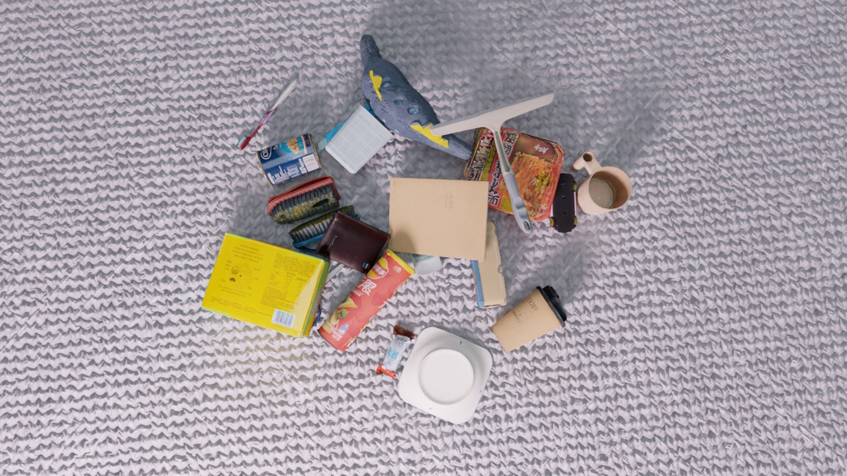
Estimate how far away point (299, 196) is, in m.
1.188
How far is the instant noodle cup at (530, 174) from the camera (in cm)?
120.9
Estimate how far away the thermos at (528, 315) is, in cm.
118.2
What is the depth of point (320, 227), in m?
1.186
